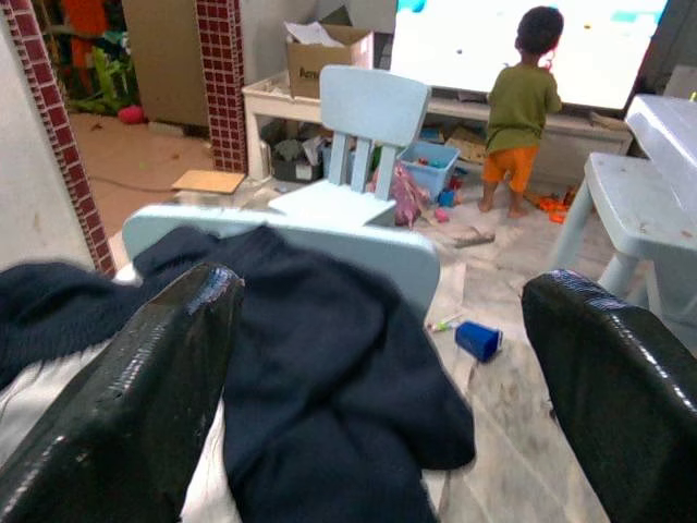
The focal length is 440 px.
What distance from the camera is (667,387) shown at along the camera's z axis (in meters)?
0.061

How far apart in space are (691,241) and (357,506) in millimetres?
918

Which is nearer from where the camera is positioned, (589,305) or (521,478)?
(589,305)

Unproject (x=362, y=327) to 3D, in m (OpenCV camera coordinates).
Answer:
(0.011, 0.052, 0.323)

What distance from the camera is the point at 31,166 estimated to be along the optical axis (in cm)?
108.1

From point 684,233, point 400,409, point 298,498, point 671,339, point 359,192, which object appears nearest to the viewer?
point 671,339

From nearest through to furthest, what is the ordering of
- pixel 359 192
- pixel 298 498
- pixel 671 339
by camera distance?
pixel 671 339, pixel 298 498, pixel 359 192

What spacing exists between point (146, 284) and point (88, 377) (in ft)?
0.959

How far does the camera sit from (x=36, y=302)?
31.9 cm

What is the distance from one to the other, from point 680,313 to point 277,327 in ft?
3.195

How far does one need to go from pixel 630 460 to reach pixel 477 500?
38.07 inches

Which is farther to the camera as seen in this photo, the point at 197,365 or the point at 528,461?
the point at 528,461

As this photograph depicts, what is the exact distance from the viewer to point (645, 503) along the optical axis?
2.62 inches

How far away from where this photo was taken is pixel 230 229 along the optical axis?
1.584 feet

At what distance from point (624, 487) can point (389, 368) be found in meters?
0.241

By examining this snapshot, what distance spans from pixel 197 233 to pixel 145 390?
38.6 cm

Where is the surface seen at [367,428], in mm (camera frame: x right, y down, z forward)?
(13, 108, 275)

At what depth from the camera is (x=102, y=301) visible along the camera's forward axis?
31.9 centimetres

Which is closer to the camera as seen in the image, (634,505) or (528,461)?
(634,505)

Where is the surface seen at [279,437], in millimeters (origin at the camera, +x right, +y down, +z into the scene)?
(-38, 101, 246)

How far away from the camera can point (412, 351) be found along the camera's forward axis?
322mm

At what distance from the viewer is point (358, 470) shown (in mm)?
248

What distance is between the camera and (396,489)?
0.251 m
